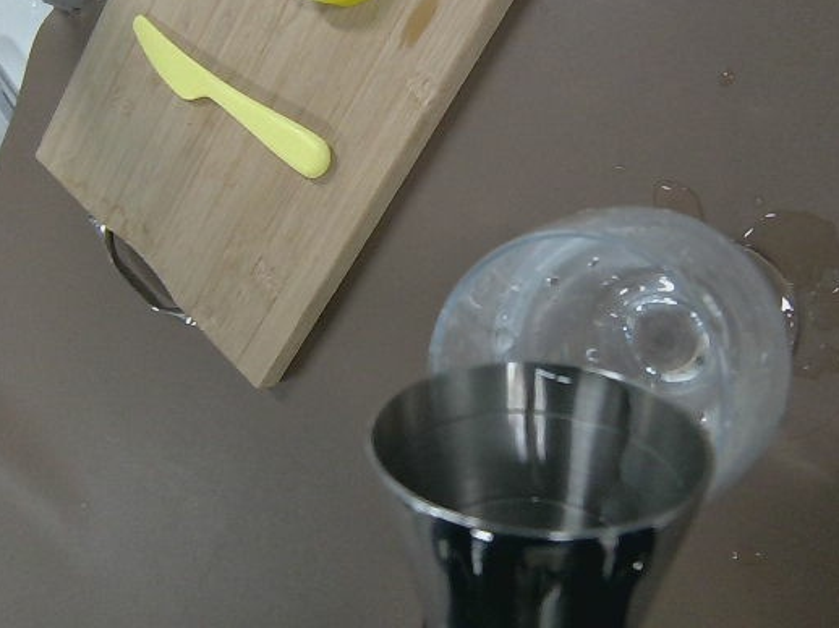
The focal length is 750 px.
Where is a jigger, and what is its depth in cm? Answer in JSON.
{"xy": [548, 483], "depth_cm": 17.8}
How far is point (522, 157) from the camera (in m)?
0.36
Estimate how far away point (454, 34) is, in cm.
36.3
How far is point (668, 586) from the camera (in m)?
0.33
